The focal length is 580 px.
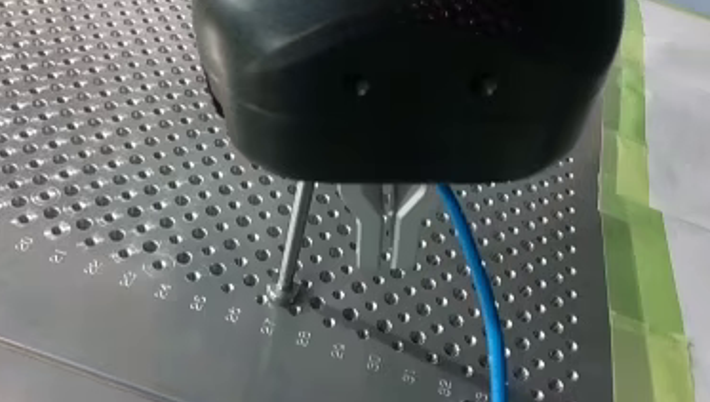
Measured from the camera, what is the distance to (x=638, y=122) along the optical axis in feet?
1.755

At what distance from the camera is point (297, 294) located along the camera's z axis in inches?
12.79

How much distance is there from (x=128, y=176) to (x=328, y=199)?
0.416ft

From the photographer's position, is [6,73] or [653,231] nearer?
[6,73]

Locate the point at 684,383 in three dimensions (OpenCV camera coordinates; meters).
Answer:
(0.194, 0.108, 0.341)

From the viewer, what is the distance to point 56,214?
13.08 inches

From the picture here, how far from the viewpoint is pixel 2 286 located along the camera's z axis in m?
0.290

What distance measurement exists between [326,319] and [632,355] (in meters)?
0.186

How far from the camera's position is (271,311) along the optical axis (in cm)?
31.4

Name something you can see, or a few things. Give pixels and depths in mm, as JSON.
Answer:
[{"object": "upright post", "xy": [295, 239], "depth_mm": 288}]

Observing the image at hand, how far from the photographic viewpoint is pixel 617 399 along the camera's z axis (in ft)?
1.060

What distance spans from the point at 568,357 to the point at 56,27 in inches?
17.07

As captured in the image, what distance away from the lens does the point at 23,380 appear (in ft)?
0.854

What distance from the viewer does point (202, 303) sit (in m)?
0.308

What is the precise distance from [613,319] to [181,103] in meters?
0.325

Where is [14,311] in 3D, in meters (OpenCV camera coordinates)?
(-0.169, 0.055, 0.282)

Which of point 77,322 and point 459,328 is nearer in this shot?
point 77,322

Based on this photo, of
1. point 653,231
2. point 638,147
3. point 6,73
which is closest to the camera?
point 6,73
